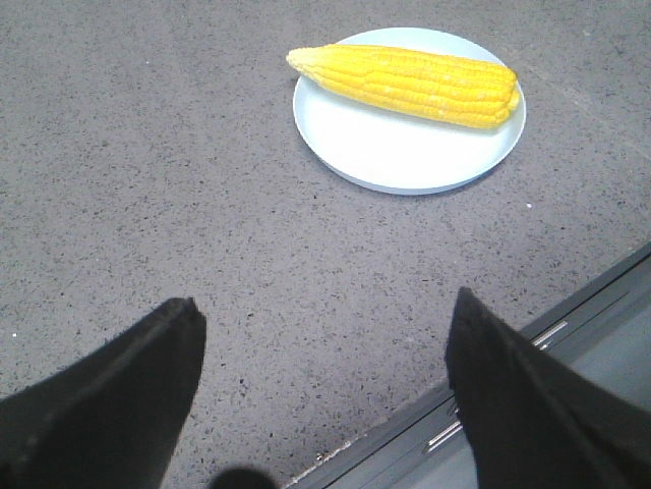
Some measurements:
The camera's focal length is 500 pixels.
Compute the depth of pixel (x=13, y=208) in camera coordinates. Use a full sentence.
The depth of pixel (x=13, y=208) is 37.5 cm.
Between pixel (x=303, y=356) and pixel (x=67, y=32), which is nearer the lens? Use a full sentence.
Measured from the camera, the closer of pixel (x=67, y=32) and pixel (x=303, y=356) is pixel (x=303, y=356).
depth from camera for pixel (x=135, y=37)
Use a full sentence.
In camera coordinates, pixel (x=135, y=37) has a depth of 48.7 cm.
How far do you reckon pixel (x=371, y=333) is from pixel (x=303, y=356)? Use a full sentence.
The distance separating pixel (x=371, y=333) and pixel (x=303, y=356) is roughly 4.4 cm.
